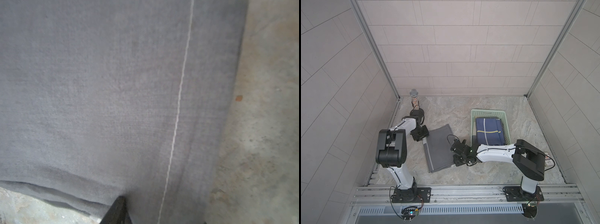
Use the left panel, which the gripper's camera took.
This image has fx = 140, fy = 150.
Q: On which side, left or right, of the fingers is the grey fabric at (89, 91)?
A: Easy: left.
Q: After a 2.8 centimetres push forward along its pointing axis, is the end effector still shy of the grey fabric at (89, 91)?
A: No.
